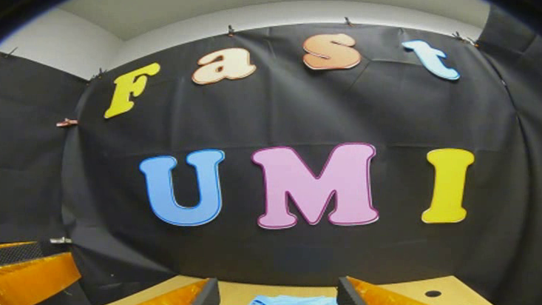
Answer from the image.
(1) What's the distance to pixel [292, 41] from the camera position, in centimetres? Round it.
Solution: Roughly 68cm.
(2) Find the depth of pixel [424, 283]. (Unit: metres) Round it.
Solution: That's 0.55m.
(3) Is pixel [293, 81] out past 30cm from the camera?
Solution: yep
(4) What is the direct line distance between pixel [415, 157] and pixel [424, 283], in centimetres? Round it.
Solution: Somewhere around 56cm.
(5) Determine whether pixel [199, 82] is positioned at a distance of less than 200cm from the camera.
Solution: yep
